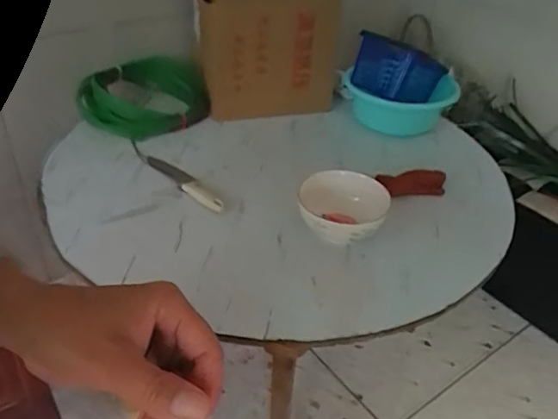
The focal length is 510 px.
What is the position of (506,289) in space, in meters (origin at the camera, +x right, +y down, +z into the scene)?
(0.769, 0.269, 1.739)

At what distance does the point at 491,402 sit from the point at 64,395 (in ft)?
3.889

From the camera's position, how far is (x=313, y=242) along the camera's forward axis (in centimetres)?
106.4

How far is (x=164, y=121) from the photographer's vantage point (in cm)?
129.5

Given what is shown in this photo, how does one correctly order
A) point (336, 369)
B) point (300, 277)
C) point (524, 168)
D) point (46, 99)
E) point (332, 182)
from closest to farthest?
point (300, 277) < point (332, 182) < point (46, 99) < point (336, 369) < point (524, 168)

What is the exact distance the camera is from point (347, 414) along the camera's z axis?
1420mm

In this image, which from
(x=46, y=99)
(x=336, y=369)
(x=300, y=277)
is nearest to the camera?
(x=300, y=277)

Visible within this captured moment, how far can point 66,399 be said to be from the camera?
137.8 cm

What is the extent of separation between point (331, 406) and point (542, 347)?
29.45 inches

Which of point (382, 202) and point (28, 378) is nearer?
point (382, 202)

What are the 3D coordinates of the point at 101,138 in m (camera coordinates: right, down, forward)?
(-0.451, -0.180, 1.307)

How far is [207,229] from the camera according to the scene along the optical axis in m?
1.082

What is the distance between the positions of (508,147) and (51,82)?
1452 mm

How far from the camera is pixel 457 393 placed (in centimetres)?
149.5

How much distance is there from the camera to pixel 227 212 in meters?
1.098

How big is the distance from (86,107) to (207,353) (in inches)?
48.07

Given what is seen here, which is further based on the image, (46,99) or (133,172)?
(46,99)

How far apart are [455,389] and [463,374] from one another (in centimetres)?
6.9

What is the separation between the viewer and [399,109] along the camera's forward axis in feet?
4.334

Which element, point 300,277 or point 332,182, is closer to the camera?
point 300,277

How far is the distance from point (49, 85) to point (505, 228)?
3.980ft

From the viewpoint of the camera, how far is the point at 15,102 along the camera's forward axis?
144.9 cm

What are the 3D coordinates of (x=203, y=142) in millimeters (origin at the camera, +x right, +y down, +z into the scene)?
(-215, -190, 1467)
